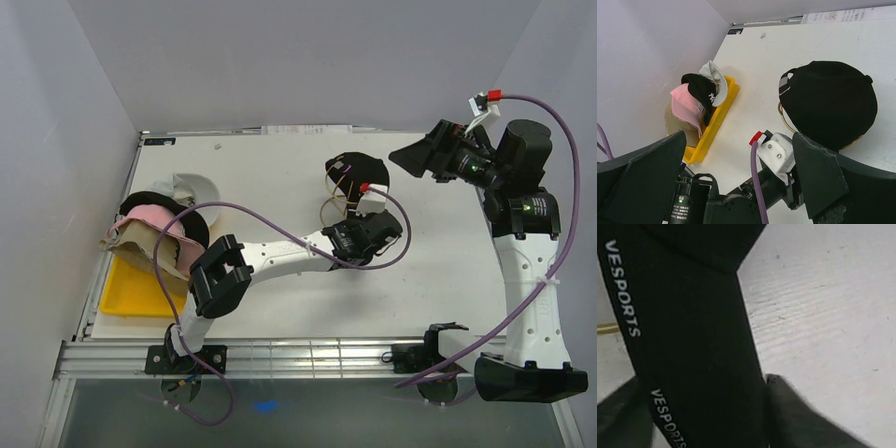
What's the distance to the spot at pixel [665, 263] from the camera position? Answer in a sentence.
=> The spot at pixel [665, 263] sits about 9cm away.
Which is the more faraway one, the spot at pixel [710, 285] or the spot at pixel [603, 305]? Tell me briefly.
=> the spot at pixel [603, 305]
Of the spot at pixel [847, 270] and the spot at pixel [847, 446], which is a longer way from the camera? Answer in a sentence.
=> That would be the spot at pixel [847, 270].
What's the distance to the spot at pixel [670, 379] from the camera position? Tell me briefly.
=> Close to 10cm.
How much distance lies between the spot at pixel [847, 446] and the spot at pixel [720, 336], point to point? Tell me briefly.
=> Best guess: 4cm.
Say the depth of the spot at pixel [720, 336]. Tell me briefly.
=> Somewhere near 12cm.
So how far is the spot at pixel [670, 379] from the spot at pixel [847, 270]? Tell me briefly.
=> Best guess: 20cm.
